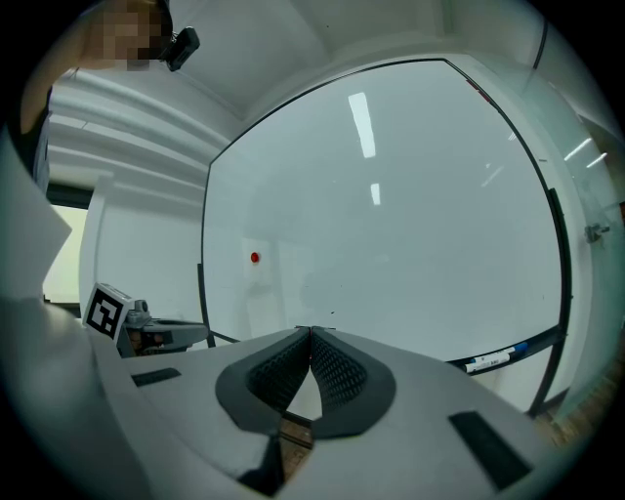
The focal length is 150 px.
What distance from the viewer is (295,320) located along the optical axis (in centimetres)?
35.1

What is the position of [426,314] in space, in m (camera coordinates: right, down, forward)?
(0.215, 0.114, 0.223)

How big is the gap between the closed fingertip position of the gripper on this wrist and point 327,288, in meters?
0.22

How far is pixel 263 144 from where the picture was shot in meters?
0.47

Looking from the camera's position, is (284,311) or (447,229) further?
(284,311)

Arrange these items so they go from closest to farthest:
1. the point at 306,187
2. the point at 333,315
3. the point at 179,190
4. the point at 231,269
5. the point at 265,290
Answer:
the point at 333,315 → the point at 306,187 → the point at 265,290 → the point at 231,269 → the point at 179,190

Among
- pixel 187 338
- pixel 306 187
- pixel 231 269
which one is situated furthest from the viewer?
pixel 231 269

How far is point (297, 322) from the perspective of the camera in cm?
34.8

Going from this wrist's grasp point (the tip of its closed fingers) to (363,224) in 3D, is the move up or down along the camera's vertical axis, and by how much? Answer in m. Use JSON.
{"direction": "up", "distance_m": 0.114}

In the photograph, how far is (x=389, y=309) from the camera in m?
0.26

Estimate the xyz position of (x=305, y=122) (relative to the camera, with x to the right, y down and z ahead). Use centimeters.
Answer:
(-1.7, -42.4, 38.7)

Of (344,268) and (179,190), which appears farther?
(179,190)

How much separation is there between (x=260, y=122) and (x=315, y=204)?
53.6 centimetres

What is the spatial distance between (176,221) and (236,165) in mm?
894

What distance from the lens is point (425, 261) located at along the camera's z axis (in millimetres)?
233

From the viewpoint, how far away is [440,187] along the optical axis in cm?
22.1

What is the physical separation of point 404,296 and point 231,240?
0.54 meters

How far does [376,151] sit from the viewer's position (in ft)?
0.93

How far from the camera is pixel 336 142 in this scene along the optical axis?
331mm

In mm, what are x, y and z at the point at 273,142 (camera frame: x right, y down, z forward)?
(-129, -393, 442)

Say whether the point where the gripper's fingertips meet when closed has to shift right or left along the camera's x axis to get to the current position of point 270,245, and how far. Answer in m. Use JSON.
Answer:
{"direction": "left", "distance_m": 0.106}

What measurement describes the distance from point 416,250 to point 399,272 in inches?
2.07

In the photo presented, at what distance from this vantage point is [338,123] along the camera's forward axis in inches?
13.07

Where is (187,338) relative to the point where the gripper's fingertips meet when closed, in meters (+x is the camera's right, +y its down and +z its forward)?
(-0.174, 0.072, 0.055)

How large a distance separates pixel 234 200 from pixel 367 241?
49.4 centimetres

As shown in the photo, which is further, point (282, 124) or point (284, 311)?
point (282, 124)

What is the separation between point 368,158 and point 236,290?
54.3 centimetres
